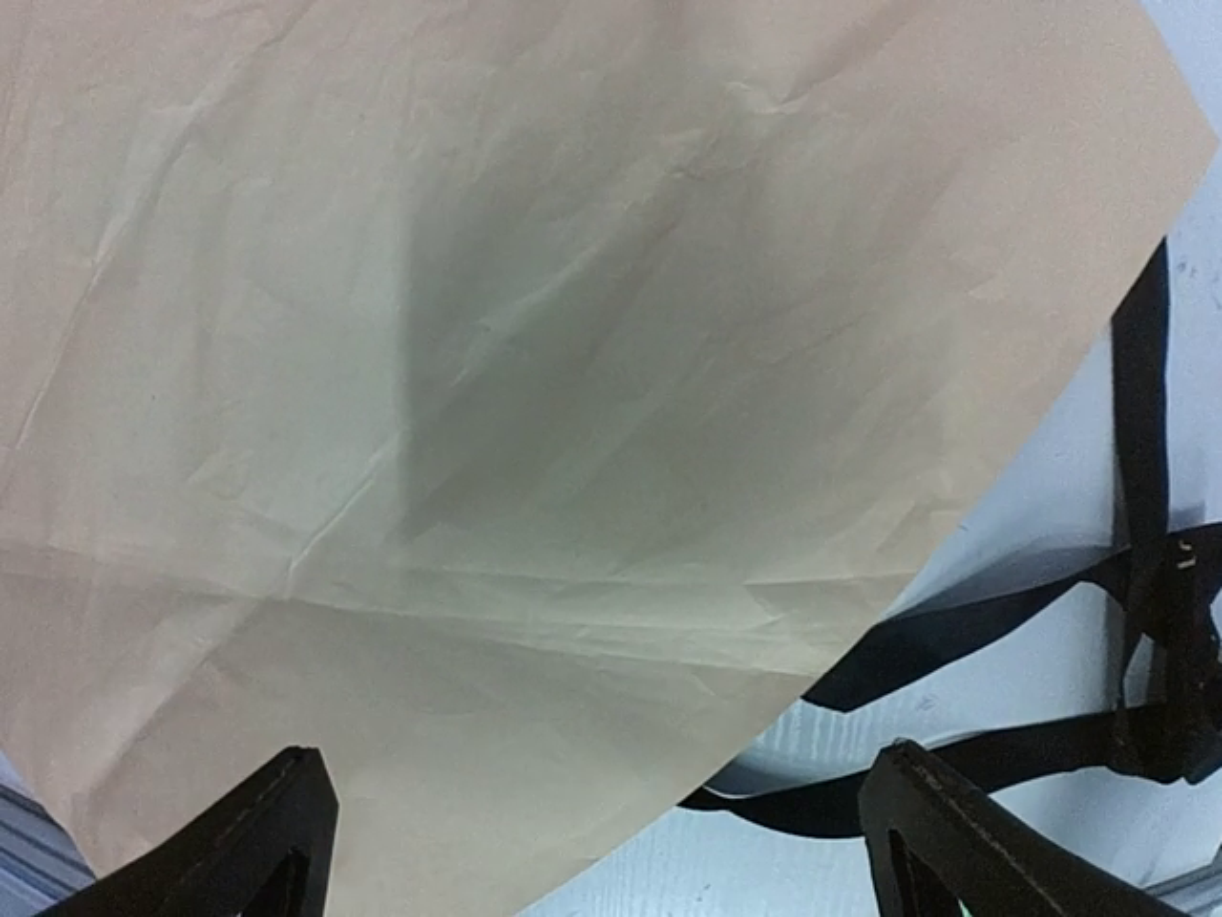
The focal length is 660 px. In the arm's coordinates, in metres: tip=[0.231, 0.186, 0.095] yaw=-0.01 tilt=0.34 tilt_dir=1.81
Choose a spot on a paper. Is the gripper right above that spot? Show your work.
Paper: at (503, 381)
Spot straight below the gripper: (634, 586)
Gap right in the image ≈ -0.039 m
Gap up in the image ≈ 0.061 m
Image right, in the arm's axes = (cos(yaw), sin(yaw)) = (cos(-0.01), sin(-0.01)) = (1.000, -0.010)
Image up, in the arm's axes = (-sin(yaw), cos(yaw)) = (0.010, 1.000)
Move = gap right × image right + gap up × image up = -0.039 × (1.000, -0.010) + 0.061 × (0.010, 1.000) = (-0.038, 0.061) m
Goal = tip + move = (0.231, 0.186) + (-0.038, 0.061) = (0.193, 0.247) m
Length of the move = √((-0.038)² + 0.061²) = 0.072 m
Lined up (within 0.02 m)? 0.072 ≥ 0.02, so no
